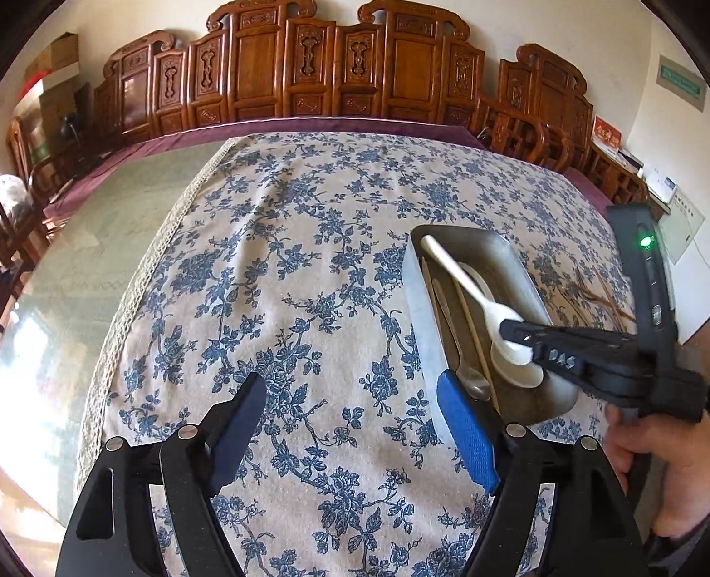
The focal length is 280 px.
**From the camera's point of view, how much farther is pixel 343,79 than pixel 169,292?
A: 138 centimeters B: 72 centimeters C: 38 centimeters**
B

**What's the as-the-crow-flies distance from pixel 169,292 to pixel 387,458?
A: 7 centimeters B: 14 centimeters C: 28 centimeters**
C

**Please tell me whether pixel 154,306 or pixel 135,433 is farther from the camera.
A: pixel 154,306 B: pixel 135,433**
A

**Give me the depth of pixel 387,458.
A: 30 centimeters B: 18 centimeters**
B

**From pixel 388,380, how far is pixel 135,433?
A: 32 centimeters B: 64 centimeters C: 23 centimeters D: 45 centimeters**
C

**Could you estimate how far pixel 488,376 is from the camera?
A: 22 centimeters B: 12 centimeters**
A

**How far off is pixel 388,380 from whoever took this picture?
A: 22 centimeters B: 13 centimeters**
A

